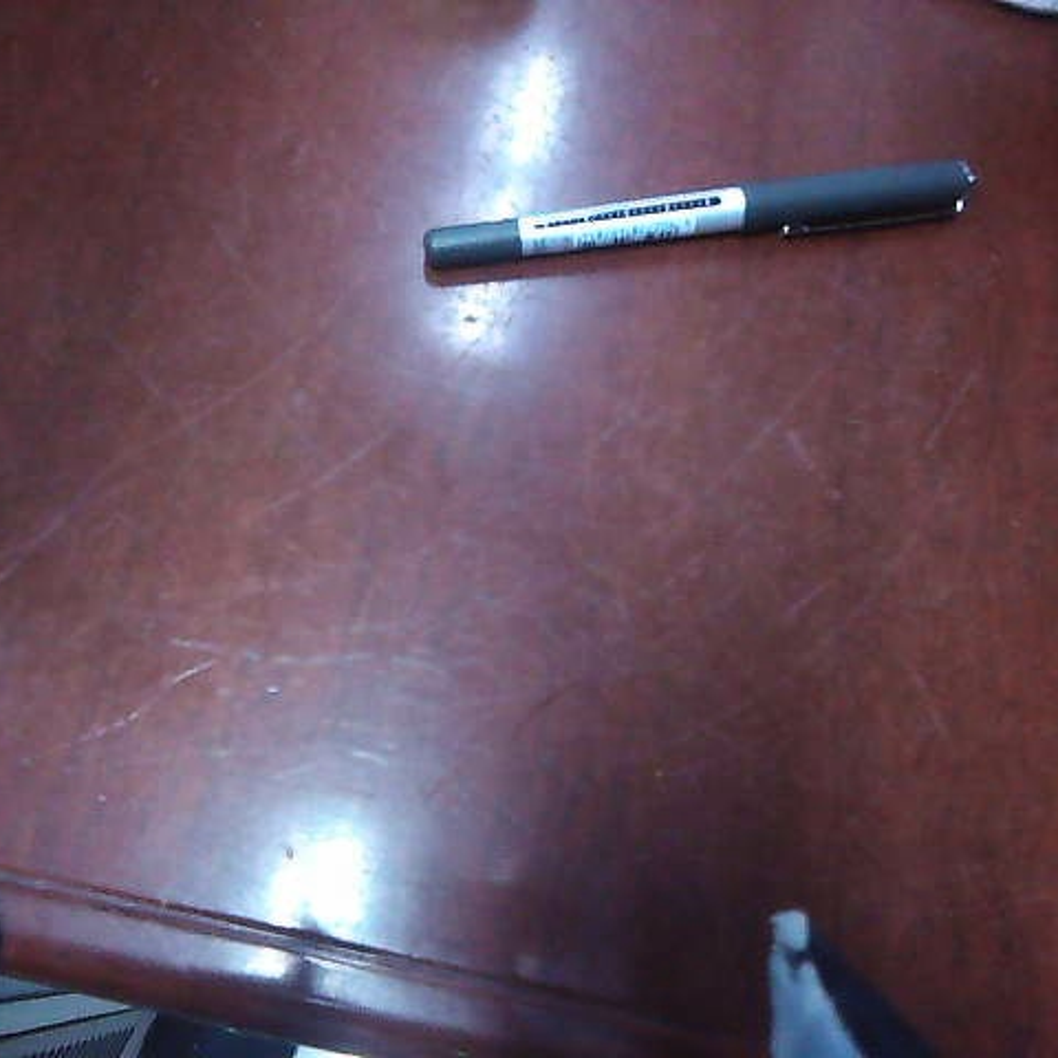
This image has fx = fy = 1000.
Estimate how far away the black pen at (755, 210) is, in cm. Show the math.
Physical size: about 13.3 cm
Opposite edges: (426, 249), (971, 186)
Apparent size = sqrt((971 - 426)^2 + (249 - 186)^2) = 549 px
Distance from the camera = focal length * physical size / apparent size = 1000 * 13.3 / 549 = 24.2 cm
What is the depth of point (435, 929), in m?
0.20
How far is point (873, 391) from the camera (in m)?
0.24
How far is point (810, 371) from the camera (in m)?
0.24
